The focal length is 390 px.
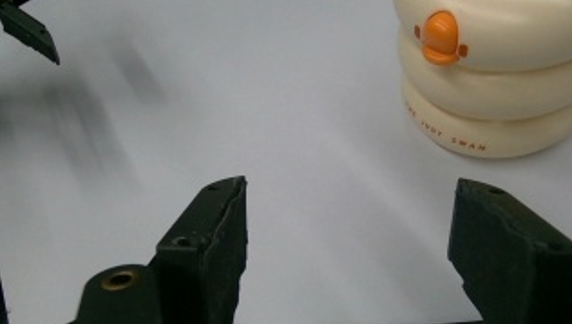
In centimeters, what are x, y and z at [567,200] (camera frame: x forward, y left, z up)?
(18.7, -14.1, -1.9)

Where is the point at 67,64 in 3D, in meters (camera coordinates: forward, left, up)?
(0.414, 0.219, 0.098)

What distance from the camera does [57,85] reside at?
1.305 feet

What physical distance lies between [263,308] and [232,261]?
0.135 metres

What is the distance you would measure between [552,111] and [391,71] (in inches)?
4.51

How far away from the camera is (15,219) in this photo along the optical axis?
0.311m

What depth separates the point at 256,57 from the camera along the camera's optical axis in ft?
1.073

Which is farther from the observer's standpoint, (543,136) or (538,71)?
(543,136)

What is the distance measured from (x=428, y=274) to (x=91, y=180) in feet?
0.826

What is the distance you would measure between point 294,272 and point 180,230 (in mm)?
148

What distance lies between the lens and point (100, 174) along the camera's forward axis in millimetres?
308

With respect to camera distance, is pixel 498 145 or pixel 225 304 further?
pixel 498 145

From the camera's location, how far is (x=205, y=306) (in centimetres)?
7.0

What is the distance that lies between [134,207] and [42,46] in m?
0.123

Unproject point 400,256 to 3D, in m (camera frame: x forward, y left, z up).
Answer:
(0.199, -0.060, -0.049)

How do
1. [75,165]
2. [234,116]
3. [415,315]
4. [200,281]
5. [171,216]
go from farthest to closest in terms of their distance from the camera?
[75,165], [234,116], [171,216], [415,315], [200,281]

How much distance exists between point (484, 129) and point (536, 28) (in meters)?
0.059

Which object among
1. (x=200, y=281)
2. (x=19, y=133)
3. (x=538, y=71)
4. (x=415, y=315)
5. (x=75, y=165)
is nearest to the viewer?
(x=200, y=281)

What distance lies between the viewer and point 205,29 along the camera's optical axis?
0.373 meters

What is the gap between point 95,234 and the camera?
276mm

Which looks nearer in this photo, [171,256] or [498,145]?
[171,256]

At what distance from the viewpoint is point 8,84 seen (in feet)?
1.398

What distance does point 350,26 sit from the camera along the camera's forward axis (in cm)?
31.1
